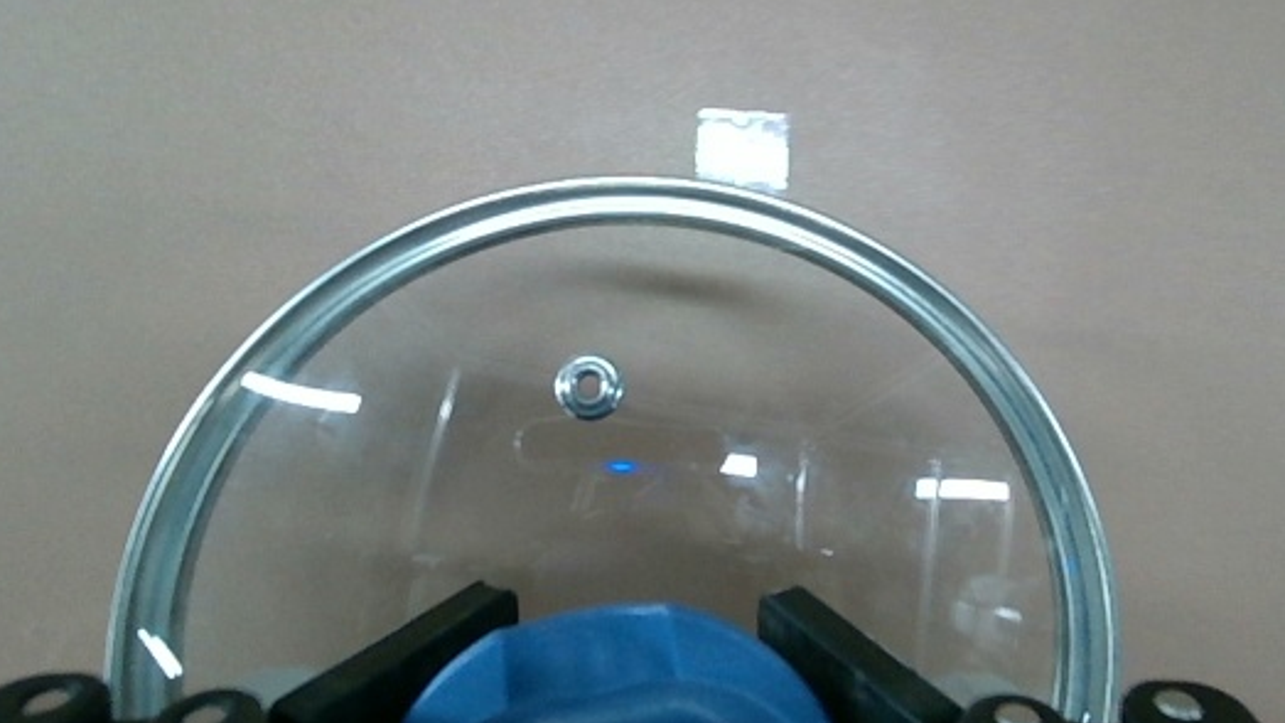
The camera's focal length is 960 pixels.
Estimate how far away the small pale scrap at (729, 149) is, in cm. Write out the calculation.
Physical size ≈ 2.5 cm
Opposite edges: (695, 147), (786, 153)
Size in pixels = √((786 − 695)² + (153 − 147)²) = 91 px
Distance from the camera = focal length × physical size / size in pixels = 960 × 2.5 / 91 = 26.4 cm
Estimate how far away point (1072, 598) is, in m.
0.17
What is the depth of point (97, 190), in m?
0.26
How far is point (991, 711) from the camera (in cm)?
10.9
